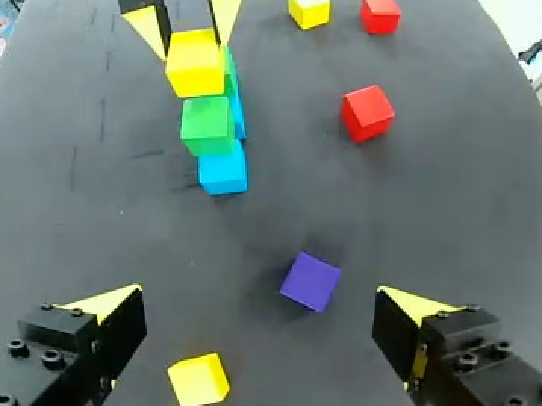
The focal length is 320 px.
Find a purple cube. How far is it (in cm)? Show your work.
Location: (308, 282)
Endpoints: (300, 305), (321, 259)
Size in the image = sqrt((321 - 300)^2 + (305 - 259)^2) = 51 px
Physical size ≈ 3.2 cm
Distance = focal length * physical size / size in the image = 320 * 3.2 / 51 = 20.1 cm
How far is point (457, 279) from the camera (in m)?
0.205
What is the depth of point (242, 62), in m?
0.286
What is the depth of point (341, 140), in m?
0.252
